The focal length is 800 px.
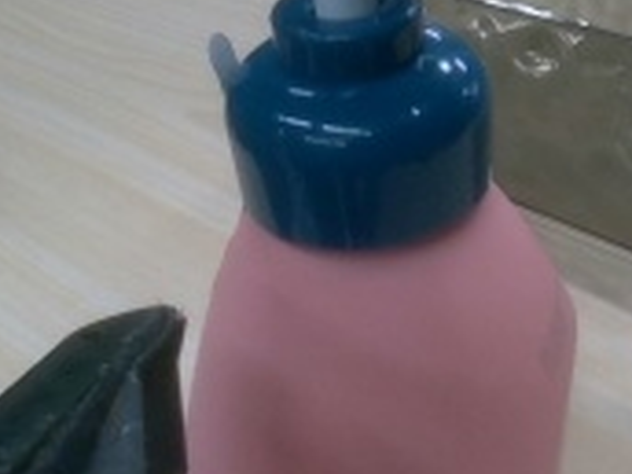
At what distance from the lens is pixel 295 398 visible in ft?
0.397

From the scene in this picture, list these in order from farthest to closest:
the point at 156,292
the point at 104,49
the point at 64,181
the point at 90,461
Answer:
1. the point at 104,49
2. the point at 64,181
3. the point at 156,292
4. the point at 90,461

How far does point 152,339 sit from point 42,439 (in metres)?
0.023

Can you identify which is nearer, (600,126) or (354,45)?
(354,45)

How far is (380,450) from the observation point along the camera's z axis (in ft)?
0.392

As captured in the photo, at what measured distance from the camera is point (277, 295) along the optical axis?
11.7cm

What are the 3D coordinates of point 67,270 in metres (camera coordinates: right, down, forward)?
(-0.089, 0.013, 0.304)

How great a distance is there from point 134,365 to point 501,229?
5.9cm

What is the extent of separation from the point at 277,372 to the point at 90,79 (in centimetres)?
33.7

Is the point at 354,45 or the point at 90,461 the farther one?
the point at 354,45

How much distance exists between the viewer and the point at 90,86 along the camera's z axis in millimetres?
420

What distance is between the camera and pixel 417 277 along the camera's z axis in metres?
0.111

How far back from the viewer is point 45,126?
1.283 feet

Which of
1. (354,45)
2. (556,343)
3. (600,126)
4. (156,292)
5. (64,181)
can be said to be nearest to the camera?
(354,45)

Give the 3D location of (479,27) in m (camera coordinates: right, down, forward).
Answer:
(0.053, -0.067, 0.258)

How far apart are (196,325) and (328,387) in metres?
0.158

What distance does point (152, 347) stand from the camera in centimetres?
9.0

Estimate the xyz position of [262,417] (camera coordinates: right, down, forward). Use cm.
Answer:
(-0.8, 2.8, 12.5)

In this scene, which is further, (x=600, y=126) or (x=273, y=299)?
(x=600, y=126)

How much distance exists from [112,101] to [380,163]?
1.060 feet

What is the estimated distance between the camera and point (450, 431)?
117 millimetres

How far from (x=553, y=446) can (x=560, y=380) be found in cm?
1.1

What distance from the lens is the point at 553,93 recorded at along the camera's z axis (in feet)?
0.825
